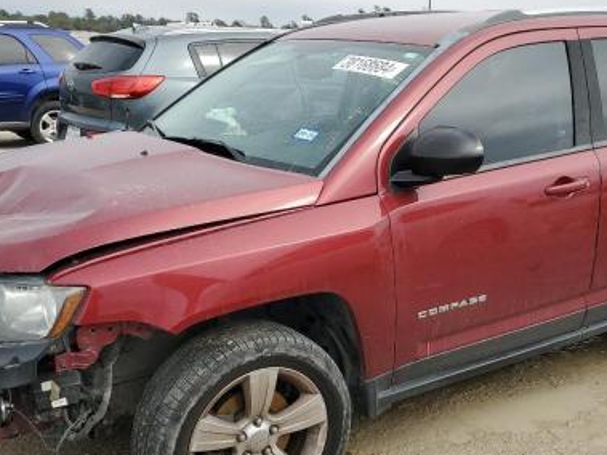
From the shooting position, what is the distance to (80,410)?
2852 millimetres

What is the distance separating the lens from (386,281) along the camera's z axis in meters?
3.11

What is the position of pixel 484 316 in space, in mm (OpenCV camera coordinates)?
(742, 364, 3457)

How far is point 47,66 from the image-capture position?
12269 mm

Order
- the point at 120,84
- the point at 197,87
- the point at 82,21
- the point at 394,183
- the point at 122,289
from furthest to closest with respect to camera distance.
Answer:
the point at 82,21, the point at 120,84, the point at 197,87, the point at 394,183, the point at 122,289

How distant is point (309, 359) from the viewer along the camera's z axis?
117 inches

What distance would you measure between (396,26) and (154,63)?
4244mm

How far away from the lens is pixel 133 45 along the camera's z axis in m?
7.93

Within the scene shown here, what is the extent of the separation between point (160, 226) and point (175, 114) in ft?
4.95

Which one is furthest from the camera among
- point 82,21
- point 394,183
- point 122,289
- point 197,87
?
point 82,21

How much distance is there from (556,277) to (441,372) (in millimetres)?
686

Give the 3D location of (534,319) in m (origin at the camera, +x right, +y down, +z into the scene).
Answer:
(1.00, 0.40, 3.65)

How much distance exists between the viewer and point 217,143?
3593 mm

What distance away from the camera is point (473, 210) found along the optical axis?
3294mm

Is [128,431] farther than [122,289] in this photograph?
Yes

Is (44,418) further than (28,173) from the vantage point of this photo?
No

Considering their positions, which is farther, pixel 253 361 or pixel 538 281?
pixel 538 281

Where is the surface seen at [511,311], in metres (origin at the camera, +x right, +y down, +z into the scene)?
(0.88, 0.35, 3.55)

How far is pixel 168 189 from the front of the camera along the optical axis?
298cm

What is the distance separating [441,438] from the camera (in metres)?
3.66

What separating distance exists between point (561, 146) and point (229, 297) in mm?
1713

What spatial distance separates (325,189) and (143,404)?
0.96 m

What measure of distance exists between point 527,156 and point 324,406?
137cm
